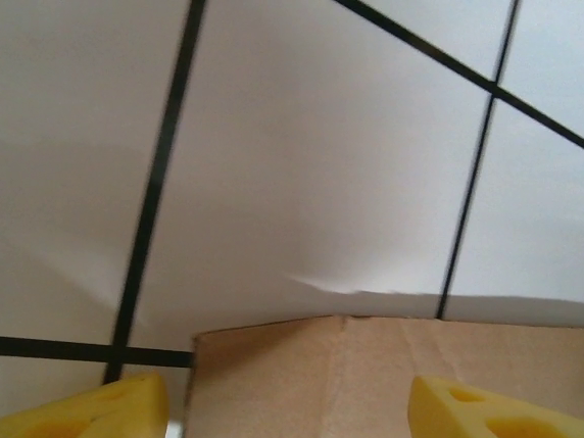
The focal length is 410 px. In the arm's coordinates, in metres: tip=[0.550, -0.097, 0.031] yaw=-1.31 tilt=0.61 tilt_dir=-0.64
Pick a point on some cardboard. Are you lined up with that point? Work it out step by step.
Cardboard: at (296, 403)
Where the gripper would land if lowered vertically: (258, 369)
Offset right in the picture ≈ 0.012 m
Offset up in the picture ≈ -0.013 m
Picture right, in the arm's axes = (cos(yaw), sin(yaw)) = (cos(-1.31), sin(-1.31)) = (0.258, -0.966)
Picture up, in the arm's axes = (-sin(yaw), cos(yaw)) = (0.966, 0.258)
Move = offset right × picture right + offset up × picture up = 0.012 × (0.258, -0.966) + (-0.013) × (0.966, 0.258) = (-0.009, -0.015) m
New position = tip + move = (0.550, -0.097) + (-0.009, -0.015) = (0.541, -0.112) m
Length of the move = √((-0.009)² + (-0.015)²) = 0.017 m
Lined up (within 0.02 m)? 0.017 < 0.02, so yes
